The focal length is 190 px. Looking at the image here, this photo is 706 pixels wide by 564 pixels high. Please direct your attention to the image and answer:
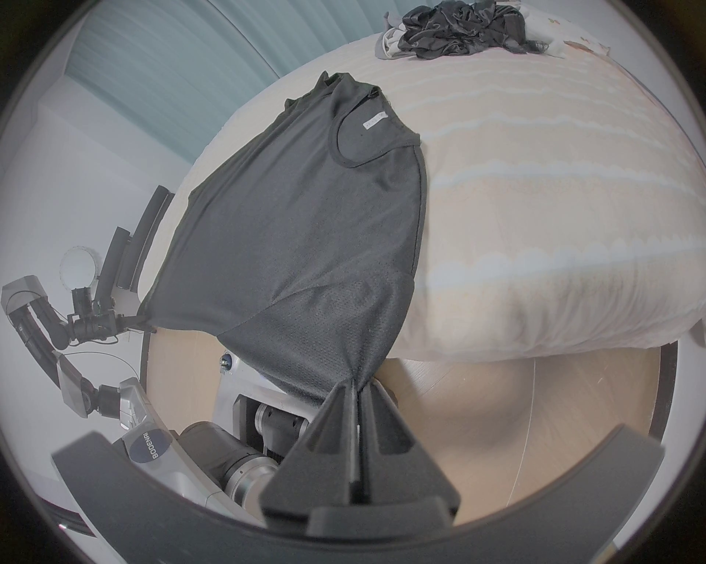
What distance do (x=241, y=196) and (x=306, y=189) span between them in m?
0.150

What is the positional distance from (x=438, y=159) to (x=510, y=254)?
10.2 cm

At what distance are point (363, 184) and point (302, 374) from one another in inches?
6.58

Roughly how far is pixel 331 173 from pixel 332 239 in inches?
3.38

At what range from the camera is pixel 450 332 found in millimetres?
117

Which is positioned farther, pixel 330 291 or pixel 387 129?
pixel 387 129

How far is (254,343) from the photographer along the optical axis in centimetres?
17.1

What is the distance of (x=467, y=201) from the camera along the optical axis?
119mm

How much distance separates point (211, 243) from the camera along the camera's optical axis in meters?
0.271

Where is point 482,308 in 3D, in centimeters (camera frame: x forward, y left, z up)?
(10.4, -8.0, -1.7)

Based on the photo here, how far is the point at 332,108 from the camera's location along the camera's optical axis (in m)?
0.237

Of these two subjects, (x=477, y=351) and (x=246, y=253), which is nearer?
(x=477, y=351)

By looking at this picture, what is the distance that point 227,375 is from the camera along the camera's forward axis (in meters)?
0.397

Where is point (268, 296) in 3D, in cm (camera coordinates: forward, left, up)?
(18.7, 8.8, -1.5)

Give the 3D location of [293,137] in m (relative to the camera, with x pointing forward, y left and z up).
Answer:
(0.257, 0.097, 0.235)

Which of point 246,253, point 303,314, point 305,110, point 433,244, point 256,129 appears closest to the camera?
point 433,244

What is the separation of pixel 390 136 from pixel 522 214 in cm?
15.0

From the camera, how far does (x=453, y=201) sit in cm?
12.3

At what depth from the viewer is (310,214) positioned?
185mm

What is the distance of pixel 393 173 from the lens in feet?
0.505

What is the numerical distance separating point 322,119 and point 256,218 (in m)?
0.187

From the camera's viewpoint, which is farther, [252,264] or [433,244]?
[252,264]

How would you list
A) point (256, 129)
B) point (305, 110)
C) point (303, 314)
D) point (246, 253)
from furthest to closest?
point (256, 129) → point (305, 110) → point (246, 253) → point (303, 314)
